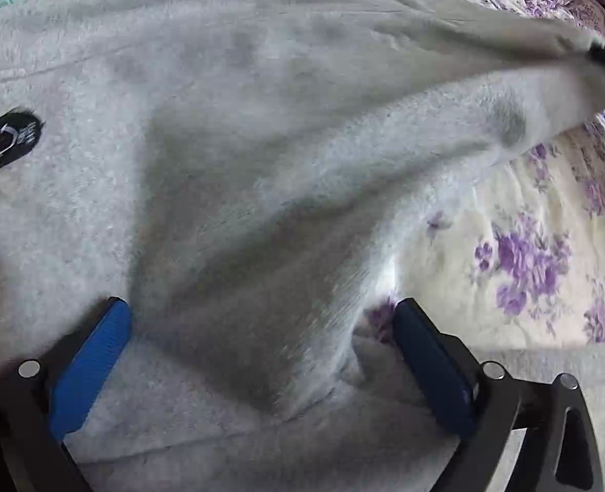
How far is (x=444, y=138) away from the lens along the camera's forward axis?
125 mm

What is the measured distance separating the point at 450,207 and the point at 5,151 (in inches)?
7.84

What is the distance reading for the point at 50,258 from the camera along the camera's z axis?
0.285 ft

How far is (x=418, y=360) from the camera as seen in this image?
0.091m

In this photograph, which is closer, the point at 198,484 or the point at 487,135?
the point at 198,484

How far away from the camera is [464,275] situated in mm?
113

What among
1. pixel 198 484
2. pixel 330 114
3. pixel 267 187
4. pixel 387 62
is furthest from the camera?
pixel 387 62

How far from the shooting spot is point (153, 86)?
0.123 m

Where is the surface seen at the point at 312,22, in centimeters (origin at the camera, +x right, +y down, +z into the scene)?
(1.0, -12.9, 15.2)

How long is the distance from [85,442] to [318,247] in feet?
0.340

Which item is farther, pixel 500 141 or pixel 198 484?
pixel 500 141

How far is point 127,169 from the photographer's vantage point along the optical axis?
4.24 inches

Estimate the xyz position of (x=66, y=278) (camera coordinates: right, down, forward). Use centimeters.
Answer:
(-8.1, 1.3, 8.8)

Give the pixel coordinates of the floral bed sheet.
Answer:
[572, 239]

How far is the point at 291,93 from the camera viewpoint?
132 millimetres

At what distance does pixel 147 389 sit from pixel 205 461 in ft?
0.097

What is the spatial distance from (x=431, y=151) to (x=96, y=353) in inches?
5.60

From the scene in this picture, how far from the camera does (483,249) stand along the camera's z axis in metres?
0.118
